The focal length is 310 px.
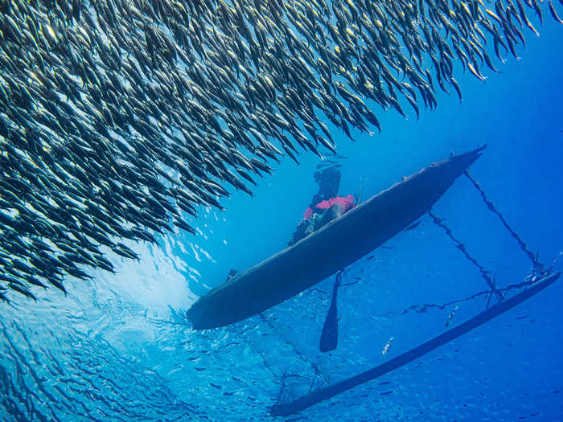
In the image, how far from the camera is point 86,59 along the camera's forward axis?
4.08m

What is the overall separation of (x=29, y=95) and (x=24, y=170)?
1061mm

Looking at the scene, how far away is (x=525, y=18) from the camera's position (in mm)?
4172

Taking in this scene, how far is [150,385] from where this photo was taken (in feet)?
63.9

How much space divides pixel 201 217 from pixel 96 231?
9.23m

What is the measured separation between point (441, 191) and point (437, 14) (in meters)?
5.87

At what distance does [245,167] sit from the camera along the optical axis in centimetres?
454

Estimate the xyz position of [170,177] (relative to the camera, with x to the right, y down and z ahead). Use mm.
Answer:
(-1619, -495, 4555)

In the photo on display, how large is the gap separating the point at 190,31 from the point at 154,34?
1.53 feet

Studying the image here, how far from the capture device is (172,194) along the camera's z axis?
4617 mm

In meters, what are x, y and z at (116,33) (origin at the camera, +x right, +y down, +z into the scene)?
(-2.04, -2.20, 3.84)

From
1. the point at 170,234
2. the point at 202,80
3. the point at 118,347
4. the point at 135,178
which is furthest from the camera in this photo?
the point at 118,347

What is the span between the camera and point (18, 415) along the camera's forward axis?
20.2 m

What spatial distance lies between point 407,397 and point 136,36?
2681 cm

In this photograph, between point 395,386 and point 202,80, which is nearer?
point 202,80

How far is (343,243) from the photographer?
952cm

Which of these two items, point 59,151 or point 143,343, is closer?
point 59,151

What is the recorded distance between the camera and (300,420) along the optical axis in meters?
19.8

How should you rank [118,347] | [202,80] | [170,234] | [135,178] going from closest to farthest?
[202,80] < [135,178] < [170,234] < [118,347]

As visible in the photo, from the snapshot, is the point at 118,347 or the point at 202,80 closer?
the point at 202,80

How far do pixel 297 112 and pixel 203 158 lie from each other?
5.30ft

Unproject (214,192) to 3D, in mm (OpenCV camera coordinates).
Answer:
(-1103, -304, 5109)

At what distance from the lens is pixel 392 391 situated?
837 inches
